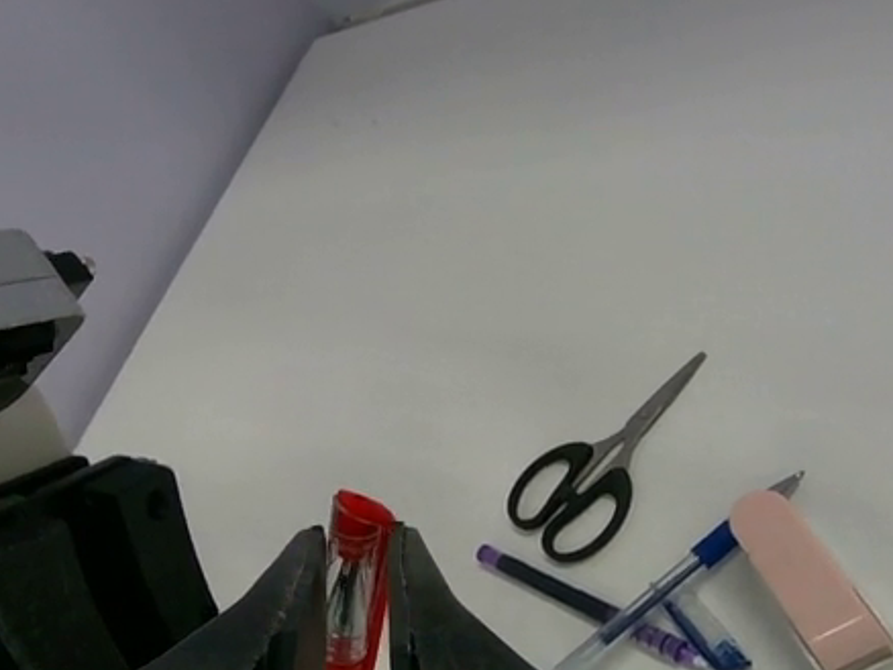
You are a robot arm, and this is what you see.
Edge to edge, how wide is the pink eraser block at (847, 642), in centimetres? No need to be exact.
around 2 centimetres
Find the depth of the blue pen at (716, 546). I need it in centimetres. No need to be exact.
around 31 centimetres
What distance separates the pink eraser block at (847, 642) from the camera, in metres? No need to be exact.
around 0.25 metres
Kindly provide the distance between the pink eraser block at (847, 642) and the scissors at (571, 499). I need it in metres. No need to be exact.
around 0.14 metres
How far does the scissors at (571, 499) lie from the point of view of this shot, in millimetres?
around 370 millimetres
